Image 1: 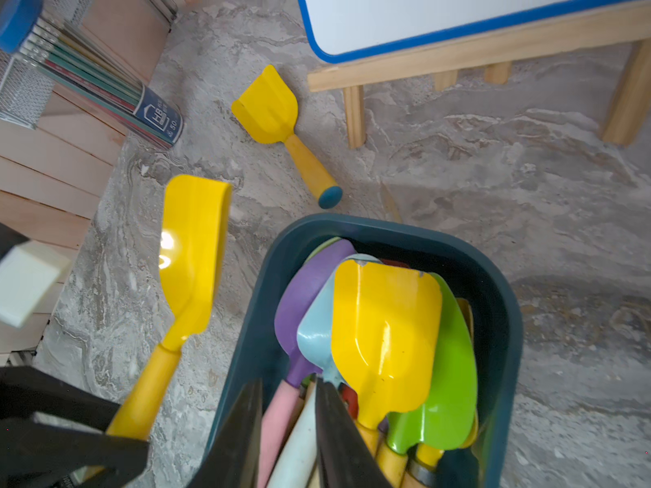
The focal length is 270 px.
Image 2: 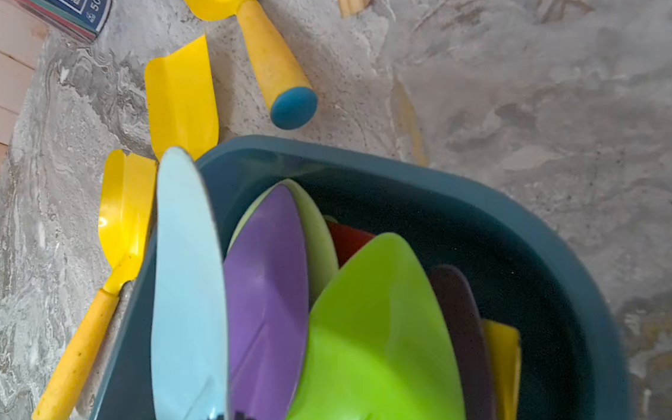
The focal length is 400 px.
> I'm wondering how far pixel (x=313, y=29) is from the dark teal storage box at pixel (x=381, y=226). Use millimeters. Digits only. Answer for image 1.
149
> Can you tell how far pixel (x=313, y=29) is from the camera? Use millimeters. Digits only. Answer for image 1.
205
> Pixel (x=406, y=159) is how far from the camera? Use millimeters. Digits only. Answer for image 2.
202
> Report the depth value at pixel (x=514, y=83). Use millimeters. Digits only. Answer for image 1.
248
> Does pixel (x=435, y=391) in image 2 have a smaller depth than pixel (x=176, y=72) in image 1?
Yes.
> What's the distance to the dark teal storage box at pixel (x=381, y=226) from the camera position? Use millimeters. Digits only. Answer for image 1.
190
